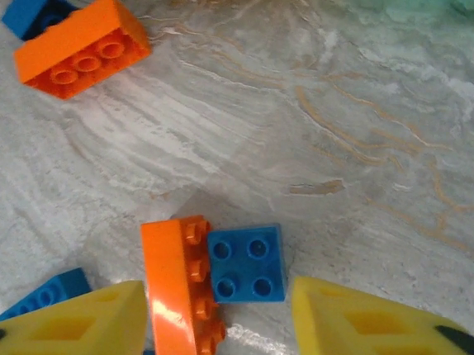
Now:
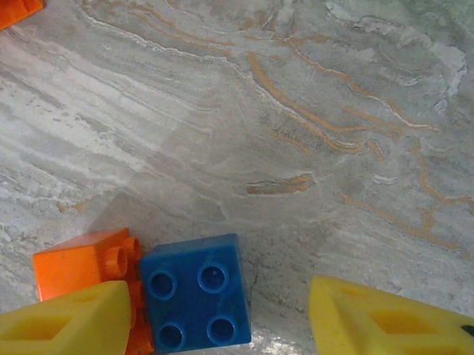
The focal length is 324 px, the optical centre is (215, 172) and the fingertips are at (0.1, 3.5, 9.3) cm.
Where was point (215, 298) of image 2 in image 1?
[258, 263]
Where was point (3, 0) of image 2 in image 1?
[126, 51]
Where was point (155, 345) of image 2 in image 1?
[214, 295]
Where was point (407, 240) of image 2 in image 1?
[421, 239]
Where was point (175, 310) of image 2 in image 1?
[229, 269]
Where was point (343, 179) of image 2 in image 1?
[367, 186]
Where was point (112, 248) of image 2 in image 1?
[190, 225]
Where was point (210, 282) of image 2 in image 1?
[255, 252]
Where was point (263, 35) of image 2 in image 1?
[308, 73]
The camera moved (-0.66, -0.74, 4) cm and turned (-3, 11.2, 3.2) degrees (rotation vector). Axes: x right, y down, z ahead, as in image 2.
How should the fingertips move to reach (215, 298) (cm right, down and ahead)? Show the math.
Match in image 1: (258, 263)
Lens distortion: small
Corrected for the turn = (258, 263) rotated by (3, -11.2, -3.2) degrees = (199, 244)
Shift in y = 244 - 298 = -54 px
Pixels from centre = 244 - 172 = 72 px
Depth = (focal length · move down - pixels from centre · move ahead) / shift = (324 · (-0.74) - 72 · 4) / (-54) = (-239.76 - 288) / (-54) = -527.76 / (-54) = 9.8 cm
Right of the camera = (x - centre x) · depth / focal length = (215 - 215) · 9.8 / 324 = 0.0 cm
Down from the camera = (y - centre y) · depth / focal length = (298 - 172) · 9.8 / 324 = 3.8 cm
Offset = (right, down, depth) - fingertips = (0.0, 3.8, 9.8) - (0.1, 3.5, 9.3) = (-0.1, 0.3, 0.5) cm
If I closed now, would that point be between the fingertips? yes
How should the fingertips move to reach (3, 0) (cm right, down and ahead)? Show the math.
Match in image 1: (126, 51)
Lens distortion: small
Corrected for the turn = (126, 51) rotated by (3, -11.2, -3.2) degrees = (42, 28)
Shift in x = 42 - 3 = 39 px
Pixels from centre = 42 - 215 = -173 px
Depth = (focal length · move right - pixels from centre · move ahead) / shift = (324 · (-0.66) - (-173) · 4) / 39 = (-213.84 - (-692)) / 39 = 478.16 / 39 = 12.3 cm
Right of the camera ≈ -8.2 cm
Down from the camera ≈ -6.6 cm
Offset = (right, down, depth) - fingertips = (-8.2, -6.6, 12.3) - (0.1, 3.5, 9.3) = (-8.3, -10.1, 3.0) cm
If I closed now, would that point be between the fingertips? no
